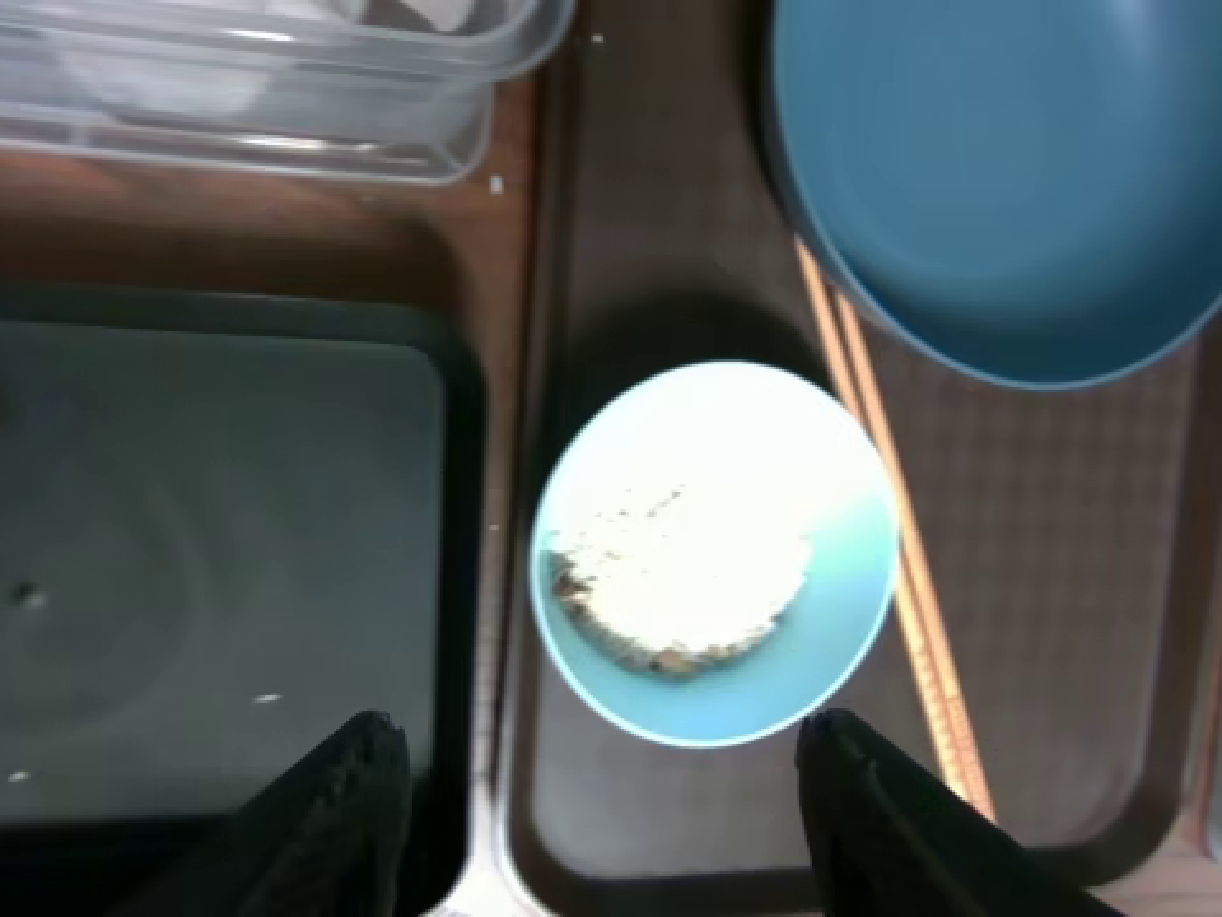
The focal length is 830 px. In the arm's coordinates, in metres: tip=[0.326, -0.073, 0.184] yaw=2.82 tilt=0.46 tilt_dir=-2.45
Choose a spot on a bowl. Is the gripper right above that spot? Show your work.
Bowl: at (719, 419)
Spot straight below the gripper: (451, 519)
Offset right in the picture ≈ 0.085 m
Offset up in the picture ≈ 0.035 m
Picture right, in the arm's axes = (cos(yaw), sin(yaw)) = (cos(2.82), sin(2.82)) = (-0.949, 0.316)
Picture up, in the arm's axes = (-sin(yaw), cos(yaw)) = (-0.316, -0.949)
Move = offset right × picture right + offset up × picture up = 0.085 × (-0.949, 0.316) + 0.035 × (-0.316, -0.949) = (-0.092, -0.006) m
Goal = tip + move = (0.326, -0.073) + (-0.092, -0.006) = (0.234, -0.079) m
Distance to move = √((-0.092)² + (-0.006)²) = 0.092 m
Lined up (within 0.02 m)? 0.092 ≥ 0.02, so no
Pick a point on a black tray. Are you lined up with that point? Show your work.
Black tray: at (169, 462)
Spot straight below the gripper: (451, 519)
Offset right in the picture ≈ -0.088 m
Offset up in the picture ≈ 0.019 m
Picture right, in the arm's axes = (cos(yaw), sin(yaw)) = (cos(2.82), sin(2.82)) = (-0.949, 0.316)
Picture up, in the arm's axes = (-sin(yaw), cos(yaw)) = (-0.316, -0.949)
Move = offset right × picture right + offset up × picture up = -0.088 × (-0.949, 0.316) + 0.019 × (-0.316, -0.949) = (0.078, -0.046) m
Goal = tip + move = (0.326, -0.073) + (0.078, -0.046) = (0.404, -0.119) m
Distance to move = √(0.078² + (-0.046)²) = 0.091 m
Lined up (within 0.02 m)? 0.091 ≥ 0.02, so no
